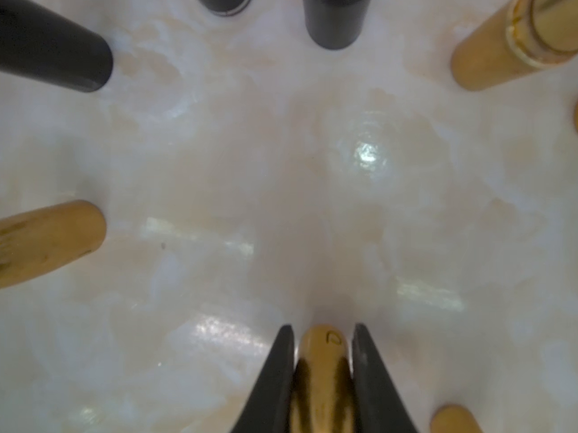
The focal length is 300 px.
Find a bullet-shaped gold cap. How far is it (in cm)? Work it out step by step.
Pixel: (323, 378)
Edges: (294, 389), (352, 389)
Size in pixels = 352 − 294 = 58 px
True size ≈ 1.5 cm
Distance = focal length × true size / size in pixels = 300 × 1.5 / 58 = 7.8 cm
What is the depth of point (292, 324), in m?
0.111
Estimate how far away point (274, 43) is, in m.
0.105
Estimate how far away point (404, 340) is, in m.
0.111
